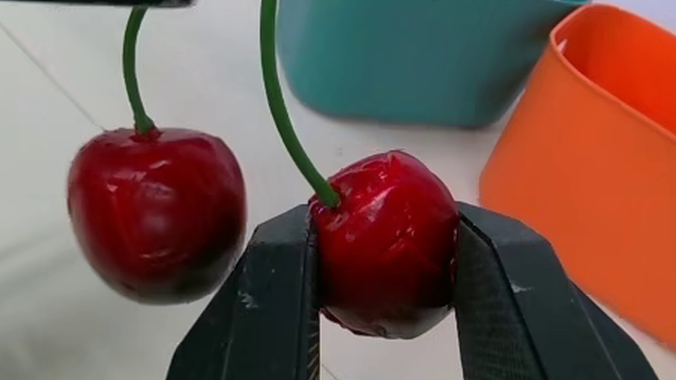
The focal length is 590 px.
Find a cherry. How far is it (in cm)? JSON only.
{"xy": [388, 238], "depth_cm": 8.4}
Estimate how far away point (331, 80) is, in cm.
46.1
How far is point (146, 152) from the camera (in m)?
0.09
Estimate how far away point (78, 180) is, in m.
0.09
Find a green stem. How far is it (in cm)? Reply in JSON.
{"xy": [141, 122], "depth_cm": 9.9}
